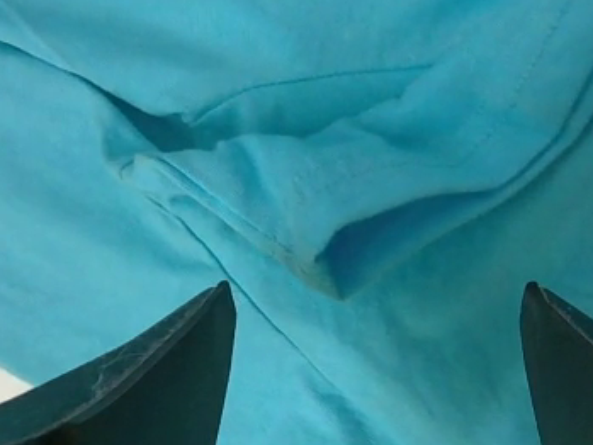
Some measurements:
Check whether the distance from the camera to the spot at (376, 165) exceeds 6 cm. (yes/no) Yes
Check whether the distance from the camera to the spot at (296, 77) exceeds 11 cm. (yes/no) Yes
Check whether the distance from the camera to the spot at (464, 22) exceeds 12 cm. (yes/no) Yes
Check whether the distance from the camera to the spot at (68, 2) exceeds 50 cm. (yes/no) No
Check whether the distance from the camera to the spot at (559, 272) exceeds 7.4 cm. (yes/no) Yes
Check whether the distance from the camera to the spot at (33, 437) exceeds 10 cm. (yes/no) No
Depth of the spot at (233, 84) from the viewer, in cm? 19.3 cm
